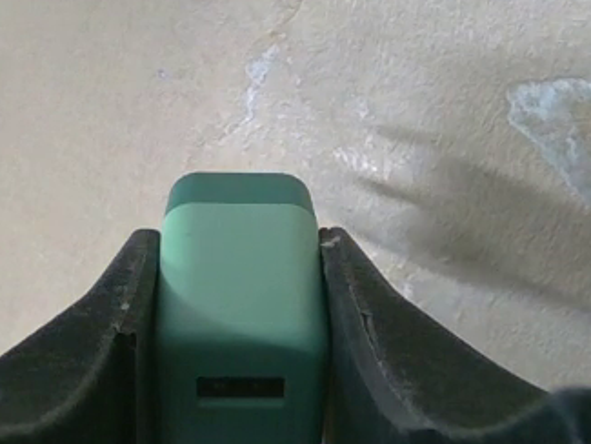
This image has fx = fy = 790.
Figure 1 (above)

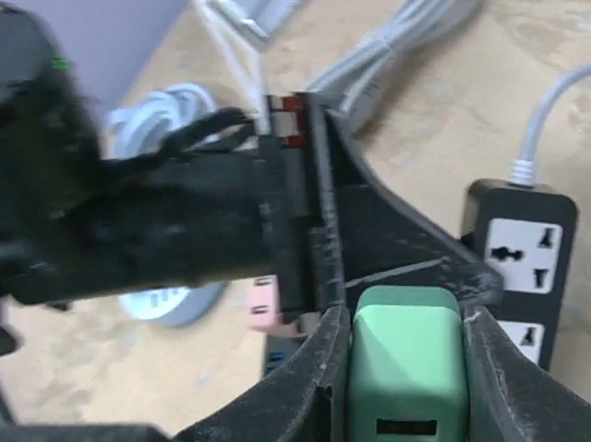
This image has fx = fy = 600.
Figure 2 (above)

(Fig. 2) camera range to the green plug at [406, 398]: 11.5 cm
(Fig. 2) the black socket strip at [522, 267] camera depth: 26.5 cm
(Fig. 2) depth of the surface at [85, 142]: 22.2 cm
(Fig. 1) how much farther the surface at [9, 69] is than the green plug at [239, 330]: 15.8 cm
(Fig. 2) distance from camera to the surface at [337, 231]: 24.0 cm
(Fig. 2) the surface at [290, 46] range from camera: 57.0 cm
